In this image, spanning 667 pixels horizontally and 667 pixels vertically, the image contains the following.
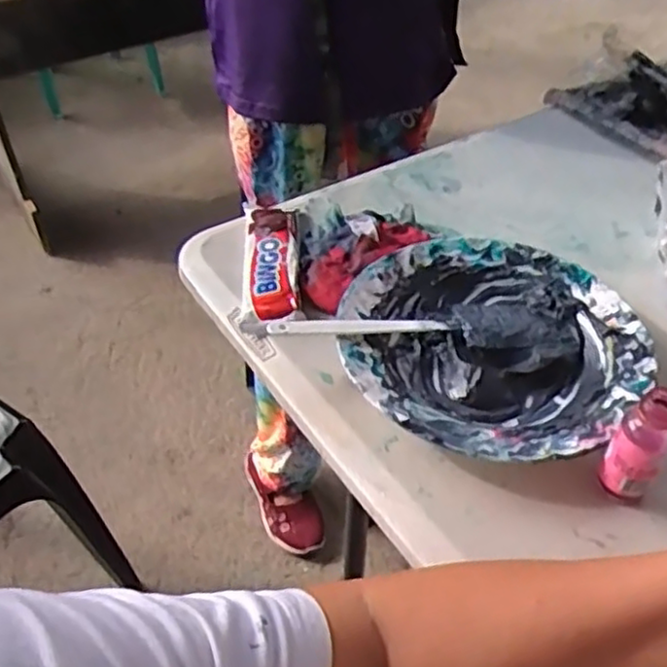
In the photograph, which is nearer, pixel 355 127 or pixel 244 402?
pixel 355 127

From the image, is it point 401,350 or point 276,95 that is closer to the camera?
point 401,350

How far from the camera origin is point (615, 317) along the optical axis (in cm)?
52.9

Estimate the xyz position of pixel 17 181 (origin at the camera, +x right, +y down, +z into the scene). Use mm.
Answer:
(-745, -358, 1652)

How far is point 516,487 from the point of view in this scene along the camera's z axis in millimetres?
448

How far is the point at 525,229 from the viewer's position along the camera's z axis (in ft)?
2.16

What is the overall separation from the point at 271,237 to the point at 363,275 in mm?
95

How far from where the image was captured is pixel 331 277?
0.57 metres

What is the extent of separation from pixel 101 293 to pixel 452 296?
117.1 cm

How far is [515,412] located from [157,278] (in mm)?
1290

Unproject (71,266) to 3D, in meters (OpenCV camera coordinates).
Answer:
(-0.608, -0.155, 1.629)

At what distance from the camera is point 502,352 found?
1.675 ft

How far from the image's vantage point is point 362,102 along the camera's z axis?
83.7cm

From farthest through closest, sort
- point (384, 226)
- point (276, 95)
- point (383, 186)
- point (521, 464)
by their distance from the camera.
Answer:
point (276, 95), point (383, 186), point (384, 226), point (521, 464)

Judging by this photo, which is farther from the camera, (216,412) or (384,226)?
(216,412)

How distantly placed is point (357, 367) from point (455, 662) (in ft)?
0.68

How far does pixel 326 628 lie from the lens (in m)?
0.33

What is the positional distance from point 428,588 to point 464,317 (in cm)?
22.6

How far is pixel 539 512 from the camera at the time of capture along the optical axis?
1.430ft

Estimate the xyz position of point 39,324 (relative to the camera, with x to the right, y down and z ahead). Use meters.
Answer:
(-0.644, -0.020, 1.536)

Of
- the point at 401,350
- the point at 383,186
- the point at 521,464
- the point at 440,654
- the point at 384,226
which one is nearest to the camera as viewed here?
the point at 440,654

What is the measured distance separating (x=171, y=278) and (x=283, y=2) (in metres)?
0.94

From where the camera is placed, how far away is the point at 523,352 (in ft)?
1.68
